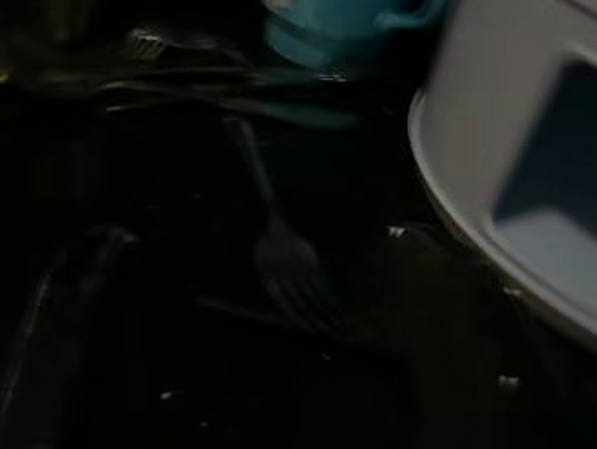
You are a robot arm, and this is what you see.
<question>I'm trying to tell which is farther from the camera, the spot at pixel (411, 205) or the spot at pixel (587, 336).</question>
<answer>The farther one is the spot at pixel (411, 205).</answer>
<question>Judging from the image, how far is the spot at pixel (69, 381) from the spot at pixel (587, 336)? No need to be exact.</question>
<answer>Close to 9 inches.</answer>
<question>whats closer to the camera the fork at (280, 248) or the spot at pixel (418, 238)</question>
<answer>I'd say the spot at pixel (418, 238).</answer>
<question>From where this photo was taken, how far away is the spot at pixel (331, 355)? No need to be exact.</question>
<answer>Maybe 9 inches.</answer>
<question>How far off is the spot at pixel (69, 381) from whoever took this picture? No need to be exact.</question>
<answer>The camera is 3 inches from the spot at pixel (69, 381).</answer>
